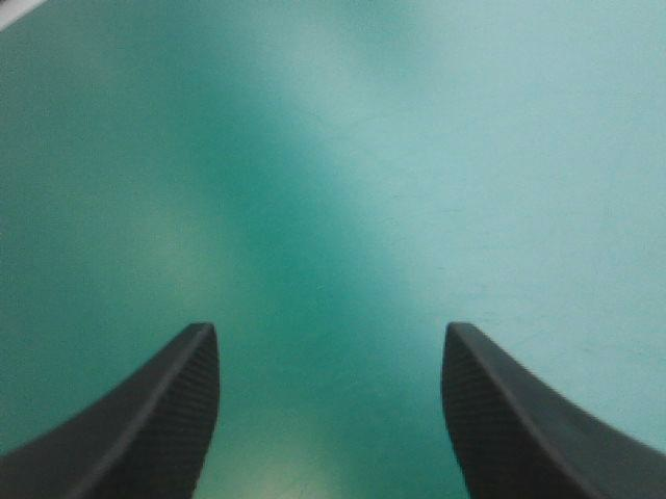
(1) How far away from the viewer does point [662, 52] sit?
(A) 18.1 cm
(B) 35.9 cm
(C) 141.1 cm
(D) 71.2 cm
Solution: B
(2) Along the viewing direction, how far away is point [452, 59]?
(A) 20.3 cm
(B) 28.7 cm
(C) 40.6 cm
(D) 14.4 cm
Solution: C
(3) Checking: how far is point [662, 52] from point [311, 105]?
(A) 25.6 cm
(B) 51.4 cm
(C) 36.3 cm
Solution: A
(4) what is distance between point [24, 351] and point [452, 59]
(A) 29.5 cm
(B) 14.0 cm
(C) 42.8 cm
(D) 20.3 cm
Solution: C
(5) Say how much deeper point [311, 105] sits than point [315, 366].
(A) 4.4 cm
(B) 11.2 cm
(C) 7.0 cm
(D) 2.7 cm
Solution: C
